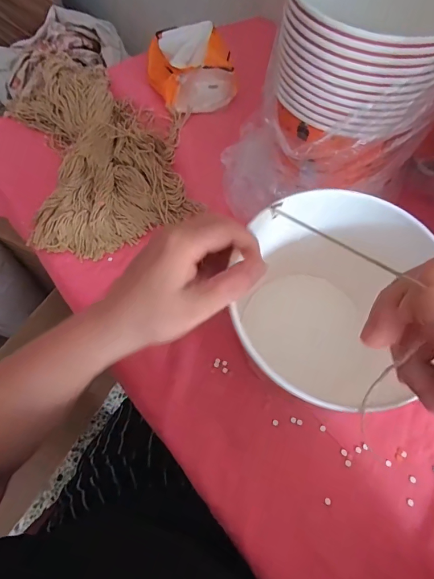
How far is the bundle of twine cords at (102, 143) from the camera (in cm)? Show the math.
Edges: (97, 65), (97, 260)
True size ≈ 26.5 cm
Size in the image = 260 − 65 = 195 px
Focal length ≈ 360 px
Depth = focal length × true size ÷ size in the image = 360 × 26.5 ÷ 195 = 48.9 cm
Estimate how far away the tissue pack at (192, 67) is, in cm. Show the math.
Edges: (194, 23), (194, 113)
True size ≈ 13.9 cm
Size in the image = 113 − 23 = 90 px
Depth = focal length × true size ÷ size in the image = 360 × 13.9 ÷ 90 = 55.6 cm
